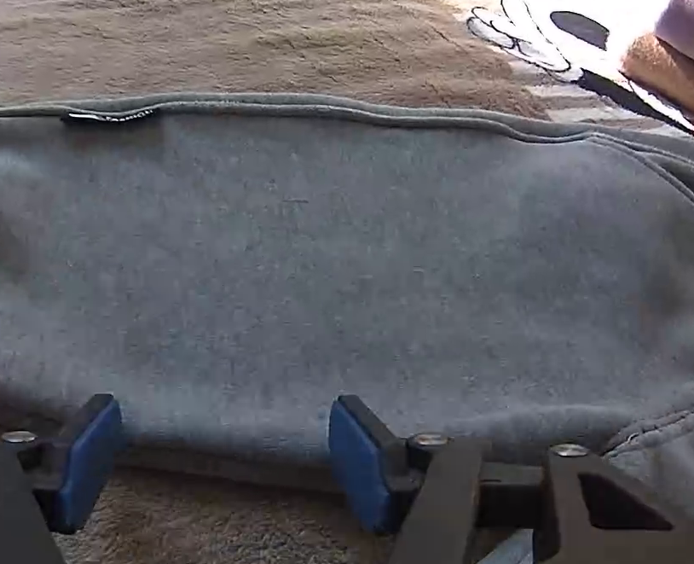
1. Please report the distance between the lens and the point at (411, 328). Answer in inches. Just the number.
8.1
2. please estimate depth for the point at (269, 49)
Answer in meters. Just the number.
0.326
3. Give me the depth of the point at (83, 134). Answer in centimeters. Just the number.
23.4
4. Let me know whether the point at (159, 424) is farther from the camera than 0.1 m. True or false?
True.
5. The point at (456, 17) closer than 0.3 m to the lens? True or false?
False.
